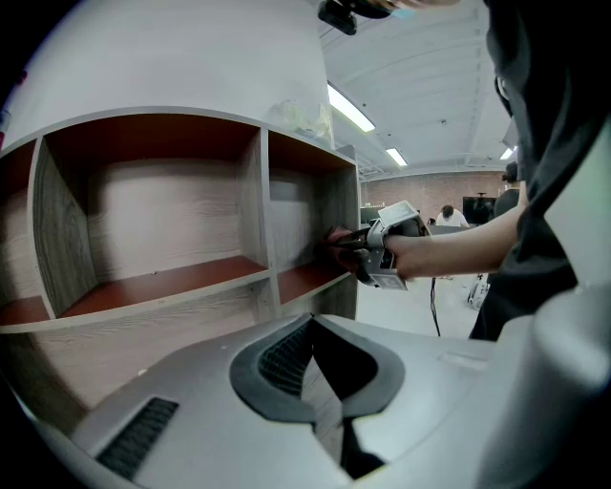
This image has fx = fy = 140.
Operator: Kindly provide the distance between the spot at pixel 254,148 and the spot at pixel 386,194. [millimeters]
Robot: 5013 mm
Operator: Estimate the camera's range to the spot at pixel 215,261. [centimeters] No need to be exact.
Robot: 25 cm
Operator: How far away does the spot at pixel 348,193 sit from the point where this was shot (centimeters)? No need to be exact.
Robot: 37 cm
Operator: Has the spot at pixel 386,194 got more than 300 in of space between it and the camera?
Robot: No
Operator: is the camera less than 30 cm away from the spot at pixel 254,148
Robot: Yes
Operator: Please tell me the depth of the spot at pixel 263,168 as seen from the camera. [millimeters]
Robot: 182 mm
